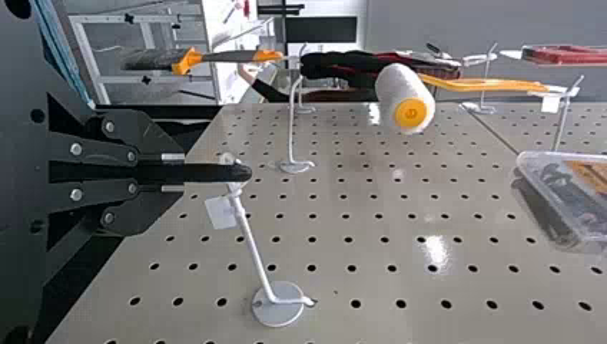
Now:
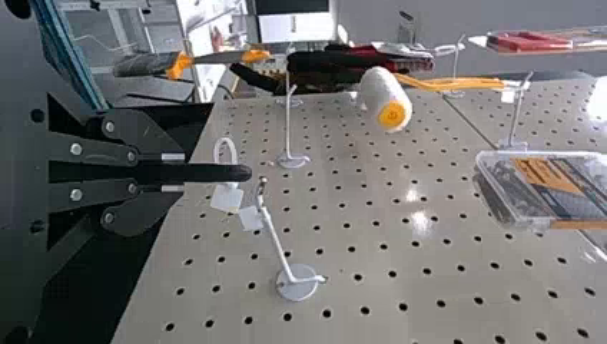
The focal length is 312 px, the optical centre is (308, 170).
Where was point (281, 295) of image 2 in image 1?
[255, 318]
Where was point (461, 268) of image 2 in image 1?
[492, 305]
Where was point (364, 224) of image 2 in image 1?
[370, 239]
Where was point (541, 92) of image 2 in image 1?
[585, 113]
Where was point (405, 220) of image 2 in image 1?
[421, 238]
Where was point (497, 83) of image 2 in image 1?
[537, 87]
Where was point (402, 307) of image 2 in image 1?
out of view
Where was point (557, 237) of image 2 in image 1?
out of view
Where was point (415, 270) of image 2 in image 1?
[431, 301]
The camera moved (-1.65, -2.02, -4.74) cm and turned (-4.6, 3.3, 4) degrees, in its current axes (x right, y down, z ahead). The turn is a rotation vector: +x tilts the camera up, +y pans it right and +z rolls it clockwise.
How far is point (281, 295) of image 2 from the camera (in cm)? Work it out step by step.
Match in image 1: (255, 318)
Lens distortion: small
Corrected for the turn = (255, 318) rotated by (4.6, -3.3, -4) degrees = (248, 294)
Parallax in x = 248 - 281 = -33 px
Pixels from centre = 248 - 308 = -60 px
Depth = (focal length * move right - pixels from centre * move ahead) / parallax = (312 * (-1.65) - (-60) * (-4.74)) / (-33) = (-514.8 - 284.4) / (-33) = -799.2 / (-33) = 24.2 cm
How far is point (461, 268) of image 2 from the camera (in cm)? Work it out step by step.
Match in image 1: (492, 305)
Lens distortion: small
Corrected for the turn = (492, 305) rotated by (4.6, -3.3, -4) degrees = (471, 261)
Parallax in x = 471 - 461 = 10 px
Pixels from centre = 471 - 308 = 163 px
Depth = (focal length * move right - pixels from centre * move ahead) / parallax = (312 * (-1.65) - 163 * (-4.74)) / 10 = (-514.8 - (-772.62)) / 10 = 257.82 / 10 = 25.8 cm
